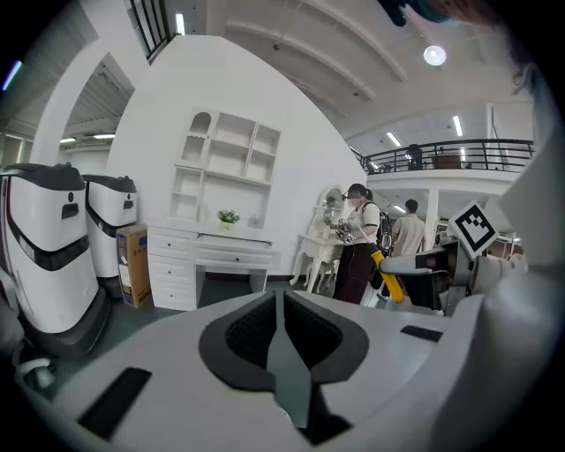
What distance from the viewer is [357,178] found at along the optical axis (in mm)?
2213

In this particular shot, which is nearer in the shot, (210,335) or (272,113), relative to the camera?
(210,335)

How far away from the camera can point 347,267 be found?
4.527 ft

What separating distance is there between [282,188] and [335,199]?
37.65 inches

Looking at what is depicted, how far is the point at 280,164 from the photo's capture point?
5.215 feet

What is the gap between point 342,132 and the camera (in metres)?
3.857

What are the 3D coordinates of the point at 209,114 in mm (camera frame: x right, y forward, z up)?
(-695, 990, 1112)

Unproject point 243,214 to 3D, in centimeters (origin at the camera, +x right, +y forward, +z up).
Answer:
(-44.0, 155.1, 15.1)

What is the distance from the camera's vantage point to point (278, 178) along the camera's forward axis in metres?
1.617

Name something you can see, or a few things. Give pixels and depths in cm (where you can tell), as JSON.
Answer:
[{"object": "person", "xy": [358, 244]}, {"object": "desk", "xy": [212, 251], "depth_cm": 73.3}]

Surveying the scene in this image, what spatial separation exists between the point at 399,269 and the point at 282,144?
1.795 meters

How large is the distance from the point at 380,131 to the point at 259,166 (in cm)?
496.3

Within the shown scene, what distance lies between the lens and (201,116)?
0.972m

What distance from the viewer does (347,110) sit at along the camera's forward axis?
325.9cm

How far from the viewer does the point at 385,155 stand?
3.785 meters

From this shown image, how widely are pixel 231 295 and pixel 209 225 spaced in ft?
2.704

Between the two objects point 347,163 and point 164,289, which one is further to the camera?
point 347,163

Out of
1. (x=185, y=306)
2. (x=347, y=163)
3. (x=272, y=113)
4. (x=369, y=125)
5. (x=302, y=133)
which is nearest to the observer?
(x=185, y=306)
